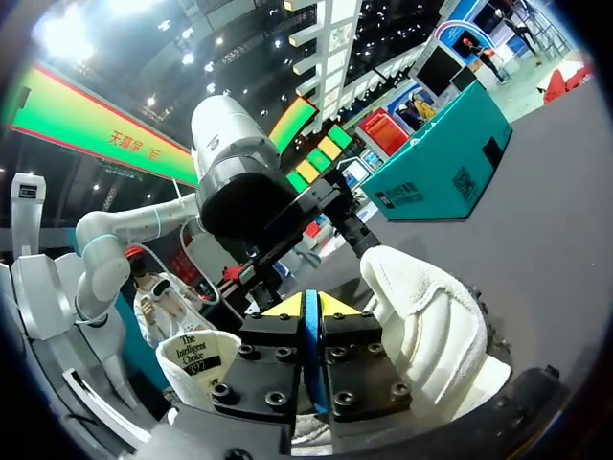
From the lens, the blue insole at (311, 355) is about 0.08 m away.
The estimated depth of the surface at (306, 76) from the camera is 5.95 m.
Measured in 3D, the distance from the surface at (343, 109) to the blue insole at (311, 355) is 9.38 m.
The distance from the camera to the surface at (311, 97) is 6.96 m.
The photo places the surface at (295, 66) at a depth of 5.22 m.
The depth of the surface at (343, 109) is 7.89 m.
